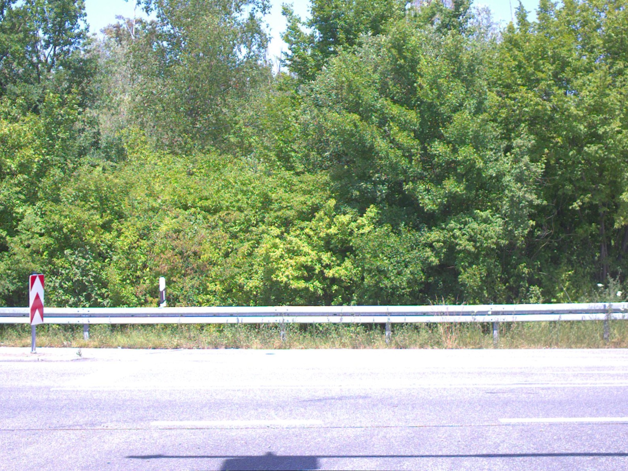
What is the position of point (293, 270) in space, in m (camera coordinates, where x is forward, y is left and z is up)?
(27.23, 0.41, -0.71)

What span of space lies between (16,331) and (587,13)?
15623 millimetres

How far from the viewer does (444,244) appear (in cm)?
2612

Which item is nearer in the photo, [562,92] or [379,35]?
[562,92]

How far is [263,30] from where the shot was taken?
3923 centimetres

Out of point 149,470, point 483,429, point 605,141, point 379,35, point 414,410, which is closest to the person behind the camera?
point 149,470

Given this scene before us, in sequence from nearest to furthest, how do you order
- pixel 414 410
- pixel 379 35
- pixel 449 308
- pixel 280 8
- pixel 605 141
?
pixel 414 410 → pixel 449 308 → pixel 605 141 → pixel 379 35 → pixel 280 8

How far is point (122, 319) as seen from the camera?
2602 centimetres

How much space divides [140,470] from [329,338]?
16.1 meters

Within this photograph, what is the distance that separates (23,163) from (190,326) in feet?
22.3

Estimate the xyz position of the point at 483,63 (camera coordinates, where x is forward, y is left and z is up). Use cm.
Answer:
(2707, -342, 344)

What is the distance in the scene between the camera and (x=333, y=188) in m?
28.0

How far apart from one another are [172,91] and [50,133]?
9840 millimetres

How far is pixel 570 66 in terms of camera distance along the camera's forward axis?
26.9 meters

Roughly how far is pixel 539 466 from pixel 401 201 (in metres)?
19.0

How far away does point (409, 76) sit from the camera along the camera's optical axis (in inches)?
1086

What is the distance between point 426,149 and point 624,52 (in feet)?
16.2

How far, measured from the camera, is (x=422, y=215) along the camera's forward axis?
27681 mm

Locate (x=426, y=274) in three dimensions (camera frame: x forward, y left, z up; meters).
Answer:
(26.48, -2.21, -0.76)

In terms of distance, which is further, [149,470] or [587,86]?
[587,86]

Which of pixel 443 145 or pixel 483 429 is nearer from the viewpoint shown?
pixel 483 429

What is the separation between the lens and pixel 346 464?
29.7 ft

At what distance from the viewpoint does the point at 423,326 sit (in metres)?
24.9
